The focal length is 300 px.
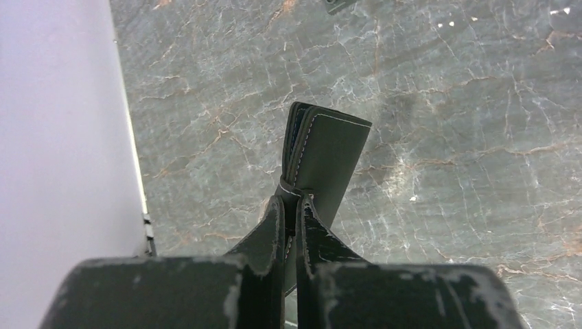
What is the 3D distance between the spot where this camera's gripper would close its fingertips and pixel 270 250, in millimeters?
68

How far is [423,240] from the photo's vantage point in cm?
24.8

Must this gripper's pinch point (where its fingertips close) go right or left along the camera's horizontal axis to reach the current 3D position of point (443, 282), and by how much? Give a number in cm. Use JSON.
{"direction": "right", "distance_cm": 1.8}

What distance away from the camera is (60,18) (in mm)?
385

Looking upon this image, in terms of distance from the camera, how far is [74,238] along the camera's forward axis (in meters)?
0.415

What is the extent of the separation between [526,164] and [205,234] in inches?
13.47

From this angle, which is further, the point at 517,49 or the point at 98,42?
the point at 98,42

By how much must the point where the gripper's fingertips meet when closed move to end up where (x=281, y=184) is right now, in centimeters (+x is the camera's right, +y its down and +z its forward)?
(-0.5, -0.9, -0.5)

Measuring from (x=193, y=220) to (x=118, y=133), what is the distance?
0.190 metres

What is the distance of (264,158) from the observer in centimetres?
31.1

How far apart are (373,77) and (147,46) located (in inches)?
11.17

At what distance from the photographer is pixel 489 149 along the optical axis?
0.211 metres

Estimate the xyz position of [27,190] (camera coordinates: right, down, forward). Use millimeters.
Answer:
(-335, 32, 367)

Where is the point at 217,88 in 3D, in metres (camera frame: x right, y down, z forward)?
(-0.085, -0.084, 0.322)

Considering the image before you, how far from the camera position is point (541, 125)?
193 mm

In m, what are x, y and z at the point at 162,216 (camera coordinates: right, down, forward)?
(-0.191, 0.074, 0.423)

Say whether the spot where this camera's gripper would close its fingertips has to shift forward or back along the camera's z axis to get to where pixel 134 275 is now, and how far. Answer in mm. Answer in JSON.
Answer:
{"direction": "back", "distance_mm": 117}

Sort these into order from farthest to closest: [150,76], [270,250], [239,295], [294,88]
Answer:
[150,76], [294,88], [270,250], [239,295]

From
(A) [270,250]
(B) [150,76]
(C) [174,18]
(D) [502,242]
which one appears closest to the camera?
(A) [270,250]

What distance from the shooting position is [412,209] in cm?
24.6

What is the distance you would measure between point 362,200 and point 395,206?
2.9 cm

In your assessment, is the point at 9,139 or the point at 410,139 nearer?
the point at 410,139

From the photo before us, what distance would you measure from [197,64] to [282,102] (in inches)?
4.63

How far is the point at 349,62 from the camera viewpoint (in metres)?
0.247

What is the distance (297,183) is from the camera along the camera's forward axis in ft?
0.469

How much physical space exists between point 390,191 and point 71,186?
421 mm

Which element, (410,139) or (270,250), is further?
(410,139)
